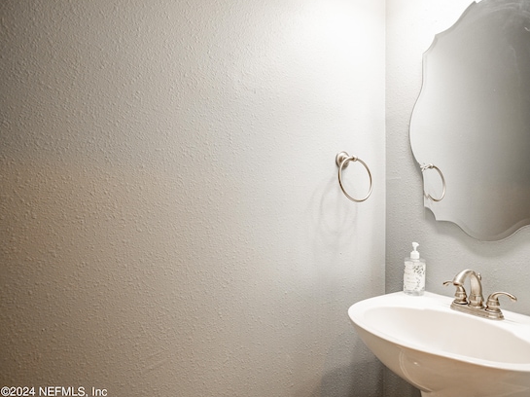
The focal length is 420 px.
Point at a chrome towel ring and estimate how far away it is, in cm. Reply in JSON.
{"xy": [344, 163], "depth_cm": 130.3}
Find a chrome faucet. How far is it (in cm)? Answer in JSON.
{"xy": [476, 297], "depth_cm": 107.8}
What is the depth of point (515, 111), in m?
1.089
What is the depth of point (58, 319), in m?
0.914
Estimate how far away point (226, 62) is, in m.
1.109
